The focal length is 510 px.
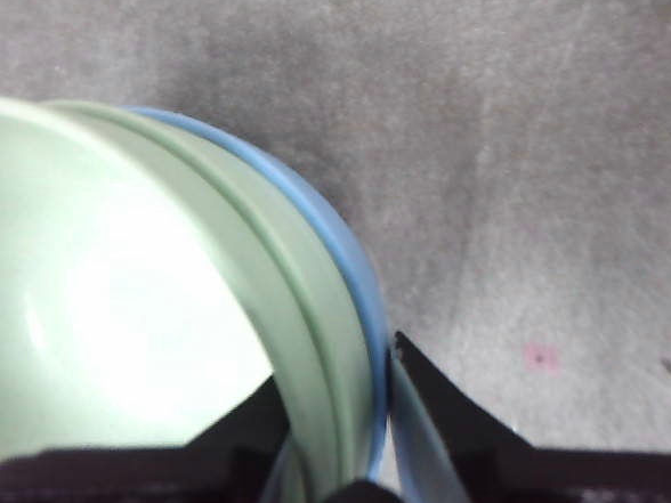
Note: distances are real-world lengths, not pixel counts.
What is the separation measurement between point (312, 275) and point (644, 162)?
12.0cm

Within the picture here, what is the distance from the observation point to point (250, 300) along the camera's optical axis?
0.278ft

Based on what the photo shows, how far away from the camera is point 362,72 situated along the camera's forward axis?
18.5 centimetres

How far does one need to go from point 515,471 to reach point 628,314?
12.9 cm

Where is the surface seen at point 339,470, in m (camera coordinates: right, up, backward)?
(0.001, -0.041, -0.098)

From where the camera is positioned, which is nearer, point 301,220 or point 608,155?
point 301,220

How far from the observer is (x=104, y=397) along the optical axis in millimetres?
168

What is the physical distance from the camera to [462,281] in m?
0.177

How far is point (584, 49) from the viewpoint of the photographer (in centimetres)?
16.1

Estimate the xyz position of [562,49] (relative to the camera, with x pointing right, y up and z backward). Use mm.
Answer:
(73, 65, -164)

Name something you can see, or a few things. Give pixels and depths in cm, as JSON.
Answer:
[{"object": "top green bowl", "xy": [130, 308], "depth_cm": 16.1}, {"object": "blue bowl", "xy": [353, 269], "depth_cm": 11.7}]

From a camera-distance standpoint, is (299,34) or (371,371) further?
(299,34)

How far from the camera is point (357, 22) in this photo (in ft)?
0.607

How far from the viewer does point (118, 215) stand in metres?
0.149

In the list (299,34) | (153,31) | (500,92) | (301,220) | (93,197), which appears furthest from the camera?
(153,31)

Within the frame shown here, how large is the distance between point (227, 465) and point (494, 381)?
5.44 inches

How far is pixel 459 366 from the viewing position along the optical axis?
0.179m

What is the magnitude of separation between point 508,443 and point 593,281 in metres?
0.104
